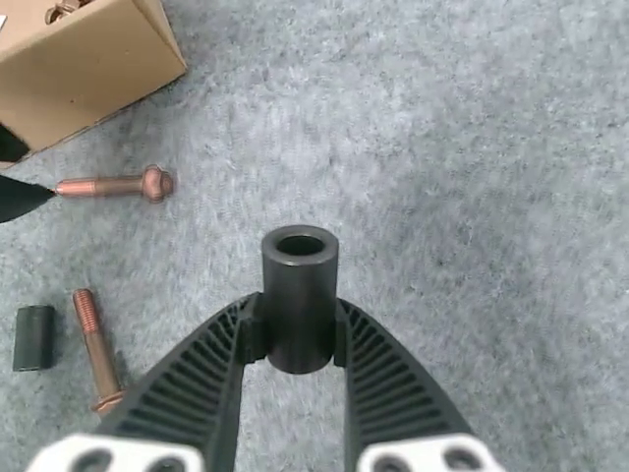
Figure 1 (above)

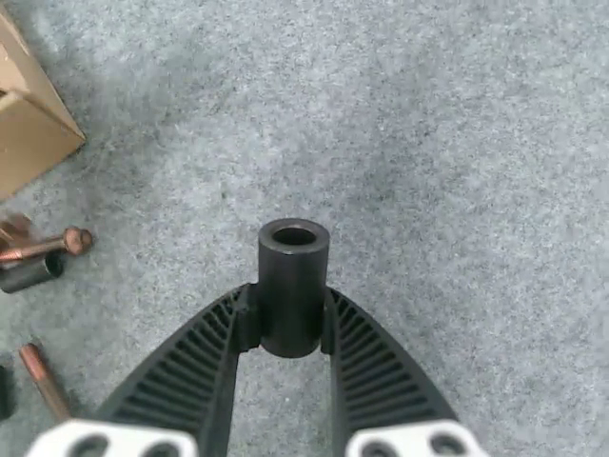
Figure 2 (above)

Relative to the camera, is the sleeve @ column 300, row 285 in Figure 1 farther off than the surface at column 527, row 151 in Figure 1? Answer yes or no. no
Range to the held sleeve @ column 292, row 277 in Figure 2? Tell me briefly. The camera is 11.6 cm from the held sleeve @ column 292, row 277 in Figure 2.
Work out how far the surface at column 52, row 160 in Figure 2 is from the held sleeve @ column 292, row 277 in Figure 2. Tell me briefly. Roughly 27.1 cm.
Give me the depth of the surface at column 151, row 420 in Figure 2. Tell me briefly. I'd say 7.9 cm.
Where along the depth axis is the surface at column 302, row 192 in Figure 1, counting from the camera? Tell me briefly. Around 25.1 cm.
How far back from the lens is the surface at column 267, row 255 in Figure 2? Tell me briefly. About 11.5 cm.
